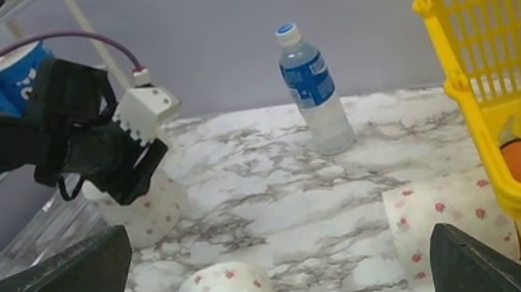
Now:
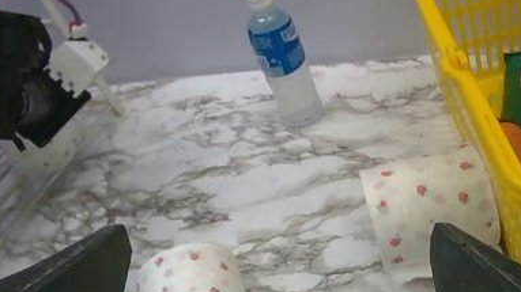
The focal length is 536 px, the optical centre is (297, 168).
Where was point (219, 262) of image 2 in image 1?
[252, 280]
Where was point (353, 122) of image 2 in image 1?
[383, 148]
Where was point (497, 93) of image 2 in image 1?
[519, 114]
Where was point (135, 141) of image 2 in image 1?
[181, 174]
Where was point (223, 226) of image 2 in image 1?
[261, 249]
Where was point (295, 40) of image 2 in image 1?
[324, 72]
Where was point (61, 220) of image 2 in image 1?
hidden
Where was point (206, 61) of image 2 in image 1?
[246, 97]
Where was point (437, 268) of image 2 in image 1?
on the gripper
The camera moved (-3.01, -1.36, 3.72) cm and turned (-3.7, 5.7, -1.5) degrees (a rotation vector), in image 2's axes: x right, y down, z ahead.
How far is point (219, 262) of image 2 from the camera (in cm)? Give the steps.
Match in image 1: (252, 280)
Lens distortion: small
With the camera's turn undone = (252, 280) rotated by (3.7, -5.7, 1.5) degrees = (196, 244)
Parallax in x = 196 - 219 = -23 px
Pixels from centre = 196 - 297 = -101 px
Depth = (focal length × move right - pixels from centre × move ahead) / parallax = (536 × (-3.01) - (-101) × 3.72) / (-23) = (-1613.36 - (-375.72)) / (-23) = -1237.64 / (-23) = 53.8 cm
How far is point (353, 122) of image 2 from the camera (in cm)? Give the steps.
Match in image 1: (383, 148)
Lens distortion: small
With the camera's turn undone = (383, 148) rotated by (3.7, -5.7, 1.5) degrees = (330, 115)
Parallax in x = 330 - 353 = -23 px
Pixels from centre = 330 - 297 = 33 px
Depth = (focal length × move right - pixels from centre × move ahead) / parallax = (536 × (-3.01) - 33 × 3.72) / (-23) = (-1613.36 - 122.76) / (-23) = -1736.12 / (-23) = 75.5 cm
